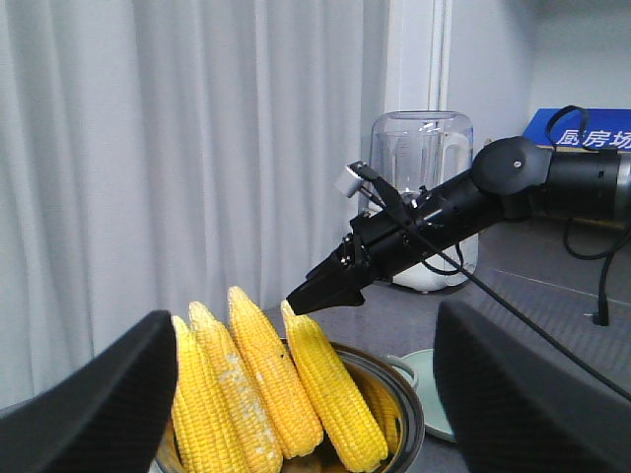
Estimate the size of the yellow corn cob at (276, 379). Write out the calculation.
Real size ~ 18.1 cm
Edges: (237, 287), (308, 454)
Apparent size = sqrt((308 - 237)**2 + (454 - 287)**2) = 181 px
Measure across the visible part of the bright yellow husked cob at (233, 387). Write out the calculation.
Real size ~ 2.9 cm
Edges: (223, 392), (251, 380)
Apparent size = sqrt((251 - 223)**2 + (392 - 380)**2) = 30 px
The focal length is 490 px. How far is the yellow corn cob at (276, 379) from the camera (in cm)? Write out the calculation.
Depth = focal length * real size / apparent size = 490 * 18.1 / 181 = 49.0 cm
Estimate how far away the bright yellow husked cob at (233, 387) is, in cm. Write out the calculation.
Depth = focal length * real size / apparent size = 490 * 2.9 / 30 = 47.4 cm
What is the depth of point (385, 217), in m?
0.46
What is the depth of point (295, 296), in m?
0.47
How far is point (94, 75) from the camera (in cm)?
65.7
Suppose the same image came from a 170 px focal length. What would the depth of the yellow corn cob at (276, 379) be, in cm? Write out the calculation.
Depth = focal length * real size / apparent size = 170 * 18.1 / 181 = 17.0 cm
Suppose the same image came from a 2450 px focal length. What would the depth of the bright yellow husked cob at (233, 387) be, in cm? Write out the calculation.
Depth = focal length * real size / apparent size = 2450 * 2.9 / 30 = 236.8 cm
